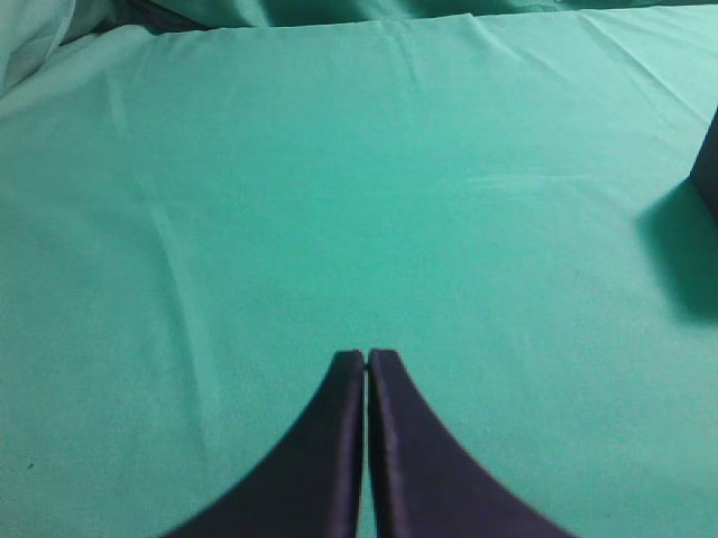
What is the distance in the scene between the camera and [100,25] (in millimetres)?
614

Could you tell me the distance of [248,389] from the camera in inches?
10.82

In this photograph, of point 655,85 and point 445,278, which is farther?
point 655,85

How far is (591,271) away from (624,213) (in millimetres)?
64

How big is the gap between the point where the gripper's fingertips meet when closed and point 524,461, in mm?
150

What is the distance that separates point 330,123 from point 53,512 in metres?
0.329

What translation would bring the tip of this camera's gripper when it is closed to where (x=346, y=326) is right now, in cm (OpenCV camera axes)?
(-0.9, 1.0, 17.9)

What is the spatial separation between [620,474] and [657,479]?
0.015 meters

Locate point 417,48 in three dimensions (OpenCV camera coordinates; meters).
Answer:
(0.058, -0.200, 0.548)

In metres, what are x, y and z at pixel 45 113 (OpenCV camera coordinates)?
(-0.272, -0.119, 0.484)

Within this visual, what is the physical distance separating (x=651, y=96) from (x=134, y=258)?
0.428 meters

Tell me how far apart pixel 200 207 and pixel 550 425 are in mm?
263

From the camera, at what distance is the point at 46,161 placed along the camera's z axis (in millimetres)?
430

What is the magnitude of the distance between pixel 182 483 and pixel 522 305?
19.2 cm

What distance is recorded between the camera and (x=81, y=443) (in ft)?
0.852

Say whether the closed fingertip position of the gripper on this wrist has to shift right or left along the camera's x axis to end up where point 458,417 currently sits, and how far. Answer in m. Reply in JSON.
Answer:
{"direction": "right", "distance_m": 0.044}

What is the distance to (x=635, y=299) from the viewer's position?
0.305m

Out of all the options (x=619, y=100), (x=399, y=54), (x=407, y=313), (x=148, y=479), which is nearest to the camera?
(x=148, y=479)

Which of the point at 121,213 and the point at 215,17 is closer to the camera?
the point at 121,213

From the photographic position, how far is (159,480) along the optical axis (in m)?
0.244

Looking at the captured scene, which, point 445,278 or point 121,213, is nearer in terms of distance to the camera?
point 445,278

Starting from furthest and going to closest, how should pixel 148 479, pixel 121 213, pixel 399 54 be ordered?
pixel 399 54 → pixel 121 213 → pixel 148 479

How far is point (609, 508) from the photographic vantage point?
0.731 ft

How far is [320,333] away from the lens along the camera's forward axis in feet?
0.977

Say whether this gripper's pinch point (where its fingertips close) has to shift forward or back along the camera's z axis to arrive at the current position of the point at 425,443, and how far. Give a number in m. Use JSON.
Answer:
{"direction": "back", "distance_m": 0.040}

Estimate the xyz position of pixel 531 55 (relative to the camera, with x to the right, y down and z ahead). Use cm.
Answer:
(16.4, -18.7, 53.1)

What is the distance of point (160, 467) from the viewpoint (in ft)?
0.814
